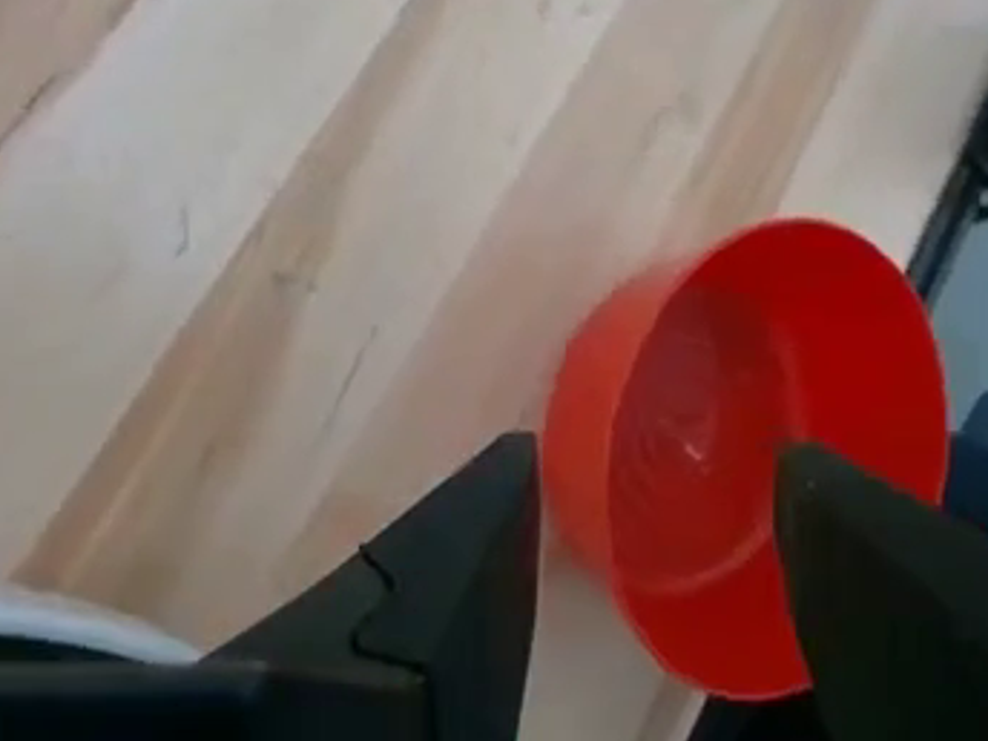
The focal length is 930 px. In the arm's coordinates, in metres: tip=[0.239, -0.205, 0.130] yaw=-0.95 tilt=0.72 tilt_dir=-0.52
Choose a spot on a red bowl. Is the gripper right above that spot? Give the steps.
Red bowl: at (753, 449)
Spot straight below the gripper: (278, 372)
Offset right in the image ≈ 0.143 m
Offset up in the image ≈ -0.035 m
Image right, in the arm's axes = (cos(yaw), sin(yaw)) = (cos(-0.95), sin(-0.95)) = (0.582, -0.813)
Image up, in the arm's axes = (-sin(yaw), cos(yaw)) = (0.813, 0.582)
Move = offset right * image right + offset up * image up = 0.143 * (0.582, -0.813) + (-0.035) * (0.813, 0.582) = (0.055, -0.137) m
New position = tip + move = (0.239, -0.205) + (0.055, -0.137) = (0.294, -0.342) m
Distance to move = sqrt(0.055^2 + (-0.137)^2) = 0.148 m
Lined up (within 0.02 m)? 0.148 >= 0.02, so no
